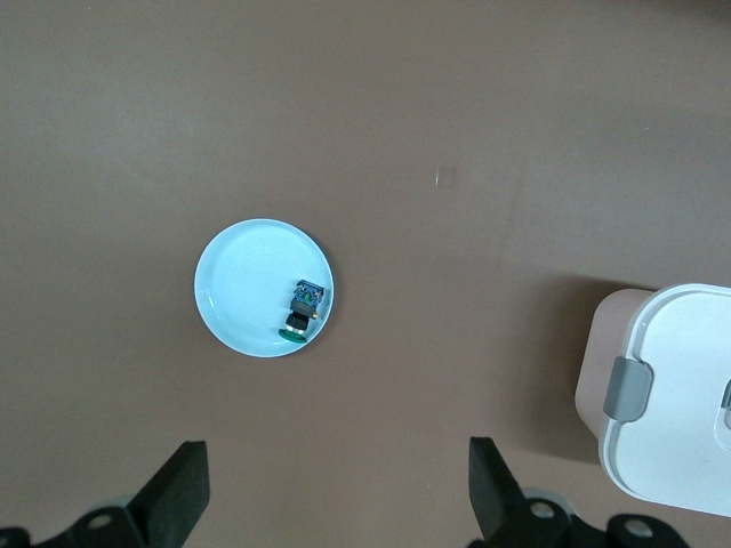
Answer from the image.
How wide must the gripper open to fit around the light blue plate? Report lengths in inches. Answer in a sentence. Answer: The real-world width of the light blue plate is close to 7.4 inches.
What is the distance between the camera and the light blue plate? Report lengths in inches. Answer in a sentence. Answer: Along the camera's viewing axis, the light blue plate is 23.6 inches out.
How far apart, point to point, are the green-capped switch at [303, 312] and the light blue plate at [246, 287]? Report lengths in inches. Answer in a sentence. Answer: Between the green-capped switch and the light blue plate, the distance is 3.5 inches.
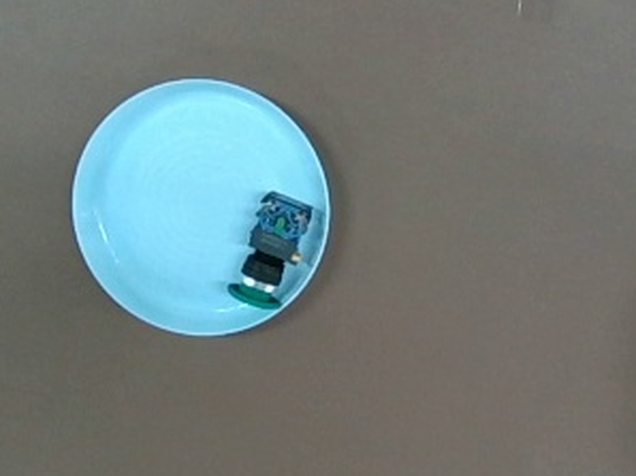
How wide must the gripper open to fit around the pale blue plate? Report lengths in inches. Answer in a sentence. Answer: The real-world width of the pale blue plate is close to 7.4 inches.
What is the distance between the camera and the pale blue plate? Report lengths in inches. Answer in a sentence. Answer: Along the camera's viewing axis, the pale blue plate is 23.7 inches out.
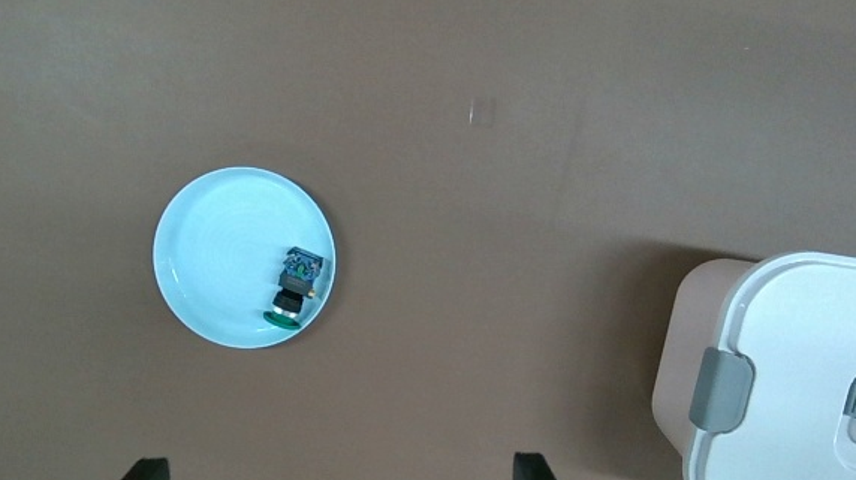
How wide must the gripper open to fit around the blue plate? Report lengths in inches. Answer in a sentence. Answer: The real-world width of the blue plate is close to 7.4 inches.
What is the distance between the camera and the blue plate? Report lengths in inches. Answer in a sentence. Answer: Along the camera's viewing axis, the blue plate is 23.7 inches out.
